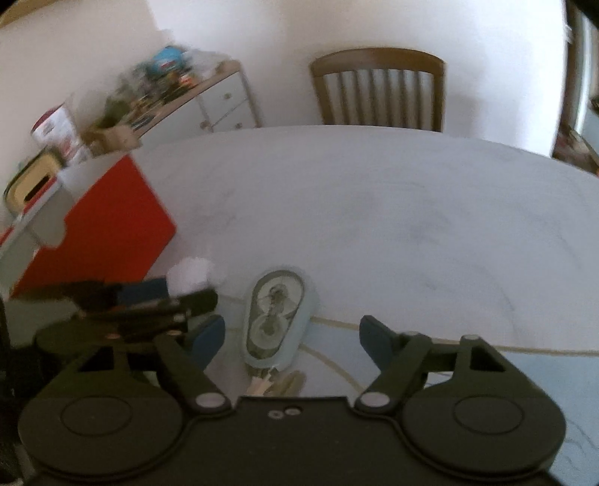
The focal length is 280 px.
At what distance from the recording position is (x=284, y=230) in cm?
25.9

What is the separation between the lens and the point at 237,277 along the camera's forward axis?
234 mm

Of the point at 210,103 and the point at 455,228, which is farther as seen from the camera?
the point at 210,103

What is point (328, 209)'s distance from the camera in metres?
0.264

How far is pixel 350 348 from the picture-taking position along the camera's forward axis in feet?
0.567

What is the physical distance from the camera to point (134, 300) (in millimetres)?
198

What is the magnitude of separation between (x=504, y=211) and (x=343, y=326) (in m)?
0.194

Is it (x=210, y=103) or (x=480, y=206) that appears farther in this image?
(x=210, y=103)

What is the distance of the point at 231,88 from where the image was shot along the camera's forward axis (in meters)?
0.905

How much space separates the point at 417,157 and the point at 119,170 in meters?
0.318

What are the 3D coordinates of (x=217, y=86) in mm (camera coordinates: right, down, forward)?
(-274, -601, 833)

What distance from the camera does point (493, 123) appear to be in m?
0.756

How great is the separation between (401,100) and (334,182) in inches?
29.70

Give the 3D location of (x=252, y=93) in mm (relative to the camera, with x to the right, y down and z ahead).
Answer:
(-179, -680, 1017)

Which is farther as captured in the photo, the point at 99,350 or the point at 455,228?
the point at 455,228

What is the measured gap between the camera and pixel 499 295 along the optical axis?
0.539ft

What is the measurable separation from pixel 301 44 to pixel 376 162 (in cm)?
82.8

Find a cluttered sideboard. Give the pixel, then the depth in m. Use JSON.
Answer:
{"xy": [210, 97], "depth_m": 0.814}
